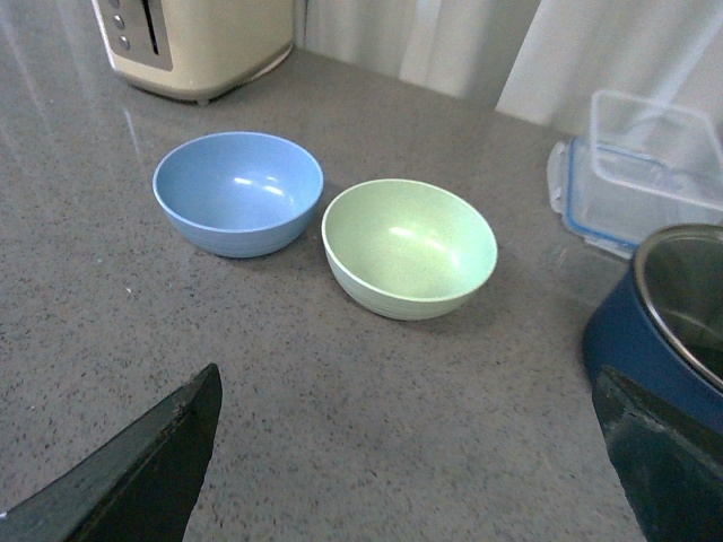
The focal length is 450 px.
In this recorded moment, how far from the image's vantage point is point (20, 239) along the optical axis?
14.29 inches

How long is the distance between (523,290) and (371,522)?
232 millimetres

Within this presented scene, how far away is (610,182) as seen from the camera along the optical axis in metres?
0.408

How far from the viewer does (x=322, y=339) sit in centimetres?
33.1

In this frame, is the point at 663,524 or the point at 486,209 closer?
the point at 663,524

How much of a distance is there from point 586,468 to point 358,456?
148mm

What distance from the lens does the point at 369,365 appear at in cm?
32.1

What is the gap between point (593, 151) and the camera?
0.430m

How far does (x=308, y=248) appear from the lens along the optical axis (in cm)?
39.4

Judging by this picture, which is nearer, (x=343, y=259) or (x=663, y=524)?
(x=663, y=524)

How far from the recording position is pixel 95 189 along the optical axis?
414 mm

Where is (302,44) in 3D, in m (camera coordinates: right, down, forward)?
(-0.092, -0.357, 0.688)

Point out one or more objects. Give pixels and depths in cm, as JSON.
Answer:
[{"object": "blue bowl", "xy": [237, 191], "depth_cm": 41.2}, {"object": "green bowl", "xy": [409, 247], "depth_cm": 39.8}]

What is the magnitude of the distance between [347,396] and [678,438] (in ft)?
0.787

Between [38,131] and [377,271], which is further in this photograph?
[38,131]

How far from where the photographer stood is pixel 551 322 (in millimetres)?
369

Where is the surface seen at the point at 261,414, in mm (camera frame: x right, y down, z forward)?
(-64, 89, 287)

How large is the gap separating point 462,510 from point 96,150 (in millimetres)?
464
